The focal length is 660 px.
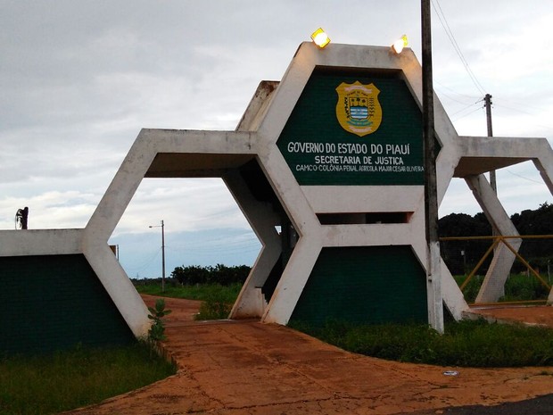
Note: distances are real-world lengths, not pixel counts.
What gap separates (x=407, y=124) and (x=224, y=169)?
16.6ft

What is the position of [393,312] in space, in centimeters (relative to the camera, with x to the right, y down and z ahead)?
(287, 257, 1609)

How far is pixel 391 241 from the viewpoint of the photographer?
1606 cm

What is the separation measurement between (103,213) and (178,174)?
4.66 m

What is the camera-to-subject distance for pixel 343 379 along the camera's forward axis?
999 cm

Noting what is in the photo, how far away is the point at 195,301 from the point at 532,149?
66.0 feet

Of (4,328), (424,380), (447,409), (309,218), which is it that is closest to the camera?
(447,409)

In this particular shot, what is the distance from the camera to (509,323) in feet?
48.5

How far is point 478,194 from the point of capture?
20.5 metres

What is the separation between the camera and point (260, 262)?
61.1 feet

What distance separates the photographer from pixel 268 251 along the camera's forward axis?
18641mm

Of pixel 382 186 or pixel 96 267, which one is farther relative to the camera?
pixel 382 186

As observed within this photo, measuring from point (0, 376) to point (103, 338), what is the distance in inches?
112

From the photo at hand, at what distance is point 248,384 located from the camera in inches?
387

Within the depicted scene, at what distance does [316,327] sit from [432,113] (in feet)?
18.0

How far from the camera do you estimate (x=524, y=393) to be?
9.18m

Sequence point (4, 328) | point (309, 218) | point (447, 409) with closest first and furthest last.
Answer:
point (447, 409), point (4, 328), point (309, 218)

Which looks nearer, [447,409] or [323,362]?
[447,409]

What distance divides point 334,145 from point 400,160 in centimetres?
184

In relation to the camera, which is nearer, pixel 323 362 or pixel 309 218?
pixel 323 362

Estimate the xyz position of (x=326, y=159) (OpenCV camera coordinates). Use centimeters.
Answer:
(120, -117, 1598)

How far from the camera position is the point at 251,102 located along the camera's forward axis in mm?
18438

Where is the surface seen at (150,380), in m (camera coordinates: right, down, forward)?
(-2.02, 2.77, 10.54)
